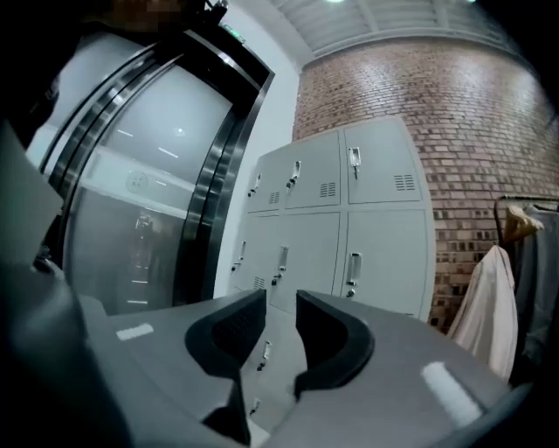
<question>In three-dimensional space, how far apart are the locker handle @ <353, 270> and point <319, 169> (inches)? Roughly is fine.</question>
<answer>The locker handle @ <353, 270> and point <319, 169> are 18 inches apart.</answer>
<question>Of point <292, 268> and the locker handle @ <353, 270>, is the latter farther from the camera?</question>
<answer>no</answer>
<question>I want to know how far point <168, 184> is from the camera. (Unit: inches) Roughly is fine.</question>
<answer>The estimated depth of point <168, 184> from the camera is 26 inches.</answer>
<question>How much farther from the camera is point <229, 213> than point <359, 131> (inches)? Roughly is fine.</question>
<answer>Compared with point <359, 131>, point <229, 213> is farther from the lens by 10 inches.</answer>
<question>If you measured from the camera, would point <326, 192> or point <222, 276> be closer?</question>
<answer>Depth-wise, of point <326, 192> and point <222, 276>, the nearer is point <326, 192>.</answer>
